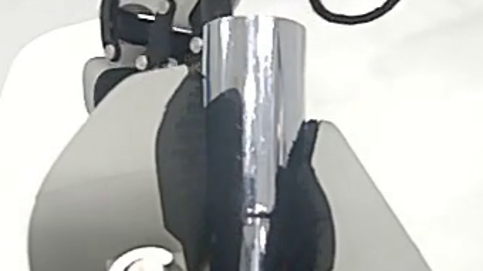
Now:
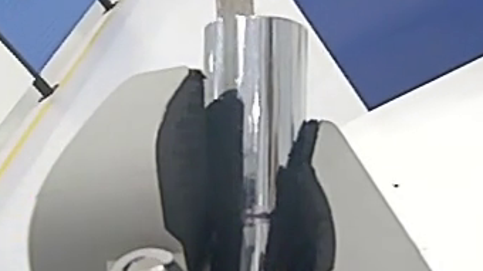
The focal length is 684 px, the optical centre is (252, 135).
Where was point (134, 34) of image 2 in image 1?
out of view
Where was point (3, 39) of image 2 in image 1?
out of view
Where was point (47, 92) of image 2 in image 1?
out of view
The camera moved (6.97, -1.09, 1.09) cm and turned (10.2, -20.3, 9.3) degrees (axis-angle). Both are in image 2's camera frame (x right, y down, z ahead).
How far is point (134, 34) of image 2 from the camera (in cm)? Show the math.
Same point in image 1: out of view, so can't triangulate
Depth: about 452.8 cm
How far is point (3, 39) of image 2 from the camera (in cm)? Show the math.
Same point in image 1: out of view, so can't triangulate
Depth: about 452.6 cm
